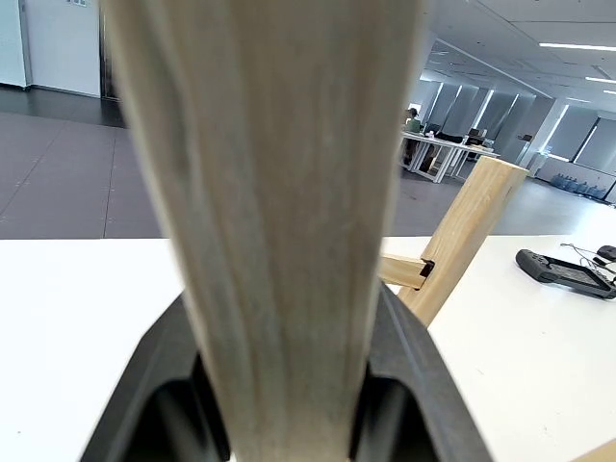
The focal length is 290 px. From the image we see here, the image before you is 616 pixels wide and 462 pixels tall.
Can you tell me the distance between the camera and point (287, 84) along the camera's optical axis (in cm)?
4.4

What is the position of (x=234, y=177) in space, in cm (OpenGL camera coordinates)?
(-1.1, 1.1, -4.8)

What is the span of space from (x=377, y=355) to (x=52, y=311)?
0.342 m

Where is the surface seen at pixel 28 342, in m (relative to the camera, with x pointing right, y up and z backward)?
(-0.236, -0.087, -0.249)

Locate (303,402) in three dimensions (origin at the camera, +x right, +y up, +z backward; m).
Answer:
(0.000, -0.034, -0.061)

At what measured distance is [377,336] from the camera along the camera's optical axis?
65mm

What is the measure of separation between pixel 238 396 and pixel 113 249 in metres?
0.400

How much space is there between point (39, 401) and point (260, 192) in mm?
280

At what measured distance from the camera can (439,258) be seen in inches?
7.16

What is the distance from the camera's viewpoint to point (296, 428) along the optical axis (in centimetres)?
6.4

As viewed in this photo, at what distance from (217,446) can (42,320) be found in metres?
0.306

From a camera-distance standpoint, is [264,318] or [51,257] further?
[51,257]

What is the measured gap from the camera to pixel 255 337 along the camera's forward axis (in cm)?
5.6

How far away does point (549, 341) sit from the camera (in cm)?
44.9

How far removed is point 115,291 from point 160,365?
0.324 metres

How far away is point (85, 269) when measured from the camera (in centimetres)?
34.1

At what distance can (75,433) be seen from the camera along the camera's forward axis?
0.667 ft

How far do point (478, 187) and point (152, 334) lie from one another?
0.565 feet

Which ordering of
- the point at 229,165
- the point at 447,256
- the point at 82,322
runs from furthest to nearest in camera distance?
the point at 82,322
the point at 447,256
the point at 229,165

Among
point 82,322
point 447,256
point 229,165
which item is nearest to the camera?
point 229,165

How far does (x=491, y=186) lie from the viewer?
0.158 m

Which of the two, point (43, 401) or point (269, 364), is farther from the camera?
point (43, 401)
